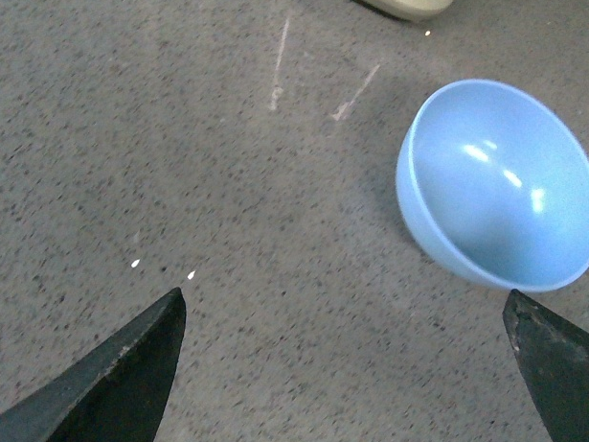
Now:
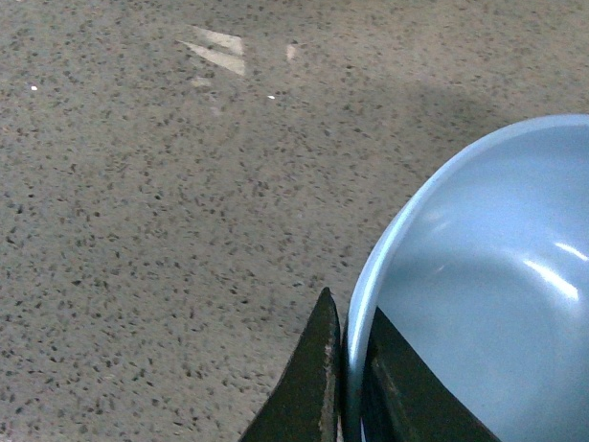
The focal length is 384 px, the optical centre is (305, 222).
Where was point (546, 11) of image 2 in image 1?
[526, 71]
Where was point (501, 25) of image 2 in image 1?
[504, 72]
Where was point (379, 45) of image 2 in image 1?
[444, 66]
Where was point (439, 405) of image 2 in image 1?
on the gripper
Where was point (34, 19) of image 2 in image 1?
[253, 0]
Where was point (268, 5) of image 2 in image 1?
[386, 28]
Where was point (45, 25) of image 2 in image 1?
[259, 5]
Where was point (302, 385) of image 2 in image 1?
on the gripper
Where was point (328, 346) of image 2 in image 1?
on the gripper
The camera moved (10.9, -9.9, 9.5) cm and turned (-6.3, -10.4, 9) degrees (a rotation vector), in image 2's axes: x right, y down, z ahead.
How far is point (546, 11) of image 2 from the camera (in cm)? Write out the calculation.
Same point in image 1: (526, 71)
Lens distortion: small
Corrected for the turn = (526, 71) rotated by (6.3, 10.4, -9) degrees = (612, -51)
Shift in x = 612 − 546 = 66 px
Pixels from centre = 612 − 305 = 307 px
Depth = (focal length × move right − pixels from centre × move ahead) / shift = (384 × 10.9 − 307 × 9.5) / 66 = (4185.6 − 2916.5) / 66 = 1269.1 / 66 = 19.2 cm
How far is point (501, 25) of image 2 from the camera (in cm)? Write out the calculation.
Same point in image 1: (504, 72)
Lens distortion: small
Corrected for the turn = (504, 72) rotated by (6.3, 10.4, -9) degrees = (583, -43)
Shift in x = 583 − 501 = 82 px
Pixels from centre = 583 − 305 = 278 px
Depth = (focal length × move right − pixels from centre × move ahead) / shift = (384 × 10.9 − 278 × 9.5) / 82 = (4185.6 − 2641) / 82 = 1544.6 / 82 = 18.8 cm
